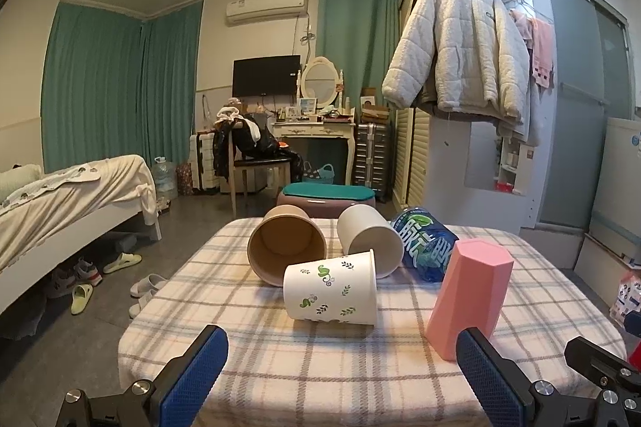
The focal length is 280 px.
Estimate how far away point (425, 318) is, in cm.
27.5
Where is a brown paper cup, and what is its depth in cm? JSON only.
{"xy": [287, 236], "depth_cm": 36.9}
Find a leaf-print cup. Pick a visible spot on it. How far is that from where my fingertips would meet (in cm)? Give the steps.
Where the fingertips would meet: pixel (340, 321), depth ≈ 13.1 cm
Leaf-print cup: pixel (332, 290), depth ≈ 23.4 cm
Forward = object depth - fingertip depth = 23.4 - 13.1 = 10.3 cm
Right of the fingertips ≈ -0.7 cm
Down from the fingertips ≈ 0.0 cm
Straight-line distance = √(forward² + right² + down²) = √(10.3² + (-0.7)² + 0.0²) = 10.3 cm
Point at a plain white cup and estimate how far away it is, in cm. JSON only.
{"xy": [363, 230], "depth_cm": 31.7}
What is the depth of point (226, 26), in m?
2.19
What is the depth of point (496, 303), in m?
0.20
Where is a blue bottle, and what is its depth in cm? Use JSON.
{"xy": [428, 242], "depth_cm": 31.2}
